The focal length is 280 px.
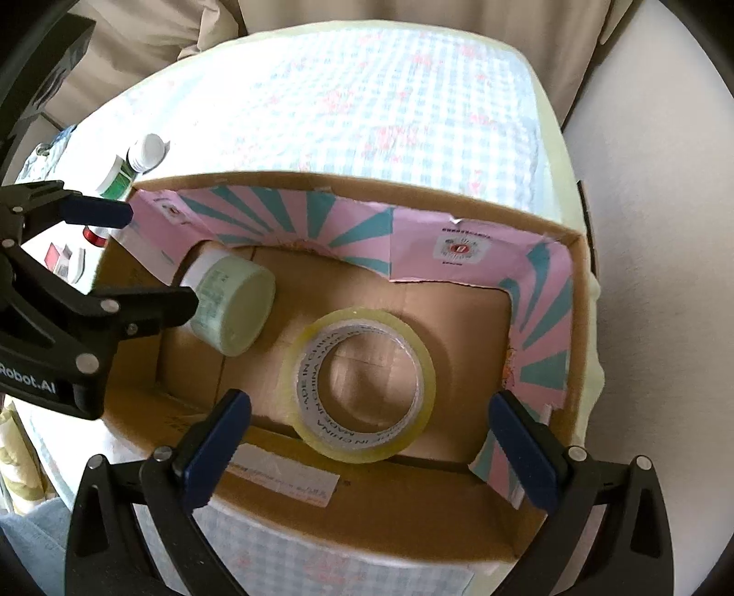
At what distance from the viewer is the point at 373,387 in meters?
0.202

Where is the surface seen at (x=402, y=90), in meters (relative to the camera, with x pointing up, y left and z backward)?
(0.264, -0.043, -0.262)

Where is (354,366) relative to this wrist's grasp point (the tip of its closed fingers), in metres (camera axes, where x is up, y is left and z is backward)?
(-0.006, 0.010, -0.077)

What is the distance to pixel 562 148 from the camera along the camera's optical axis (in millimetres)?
256

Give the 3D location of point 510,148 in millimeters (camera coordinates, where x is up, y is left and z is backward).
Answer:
(169, -151, -230)

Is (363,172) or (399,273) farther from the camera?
(363,172)

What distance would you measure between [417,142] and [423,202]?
0.165 m

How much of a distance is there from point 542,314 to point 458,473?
127 mm

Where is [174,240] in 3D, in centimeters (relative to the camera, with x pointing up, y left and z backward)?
(6.5, 18.0, -21.3)

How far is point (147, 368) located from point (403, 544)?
0.254 m

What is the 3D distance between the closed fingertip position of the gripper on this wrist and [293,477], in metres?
0.074

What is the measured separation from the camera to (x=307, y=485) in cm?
13.3

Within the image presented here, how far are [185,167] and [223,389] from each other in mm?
289

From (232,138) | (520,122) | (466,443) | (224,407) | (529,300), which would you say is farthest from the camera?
(232,138)

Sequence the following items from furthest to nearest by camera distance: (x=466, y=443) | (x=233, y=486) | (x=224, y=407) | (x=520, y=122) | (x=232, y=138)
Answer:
(x=232, y=138)
(x=520, y=122)
(x=466, y=443)
(x=233, y=486)
(x=224, y=407)

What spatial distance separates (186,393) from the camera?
0.211 m

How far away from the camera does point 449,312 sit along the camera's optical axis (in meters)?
0.203

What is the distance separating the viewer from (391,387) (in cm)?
20.1

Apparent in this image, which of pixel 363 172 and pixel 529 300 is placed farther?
pixel 363 172

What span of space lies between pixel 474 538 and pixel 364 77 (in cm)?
45.6

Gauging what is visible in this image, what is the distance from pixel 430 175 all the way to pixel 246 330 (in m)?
0.205

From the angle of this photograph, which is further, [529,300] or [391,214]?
[529,300]

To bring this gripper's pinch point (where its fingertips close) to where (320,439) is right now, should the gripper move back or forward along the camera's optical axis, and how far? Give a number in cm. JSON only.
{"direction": "forward", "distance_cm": 3.2}

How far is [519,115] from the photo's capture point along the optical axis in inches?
9.42

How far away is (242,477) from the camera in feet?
0.404

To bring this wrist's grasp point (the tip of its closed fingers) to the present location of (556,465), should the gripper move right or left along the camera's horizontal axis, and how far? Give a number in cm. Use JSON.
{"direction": "right", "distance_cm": 5.5}

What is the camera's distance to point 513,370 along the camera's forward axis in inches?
6.60
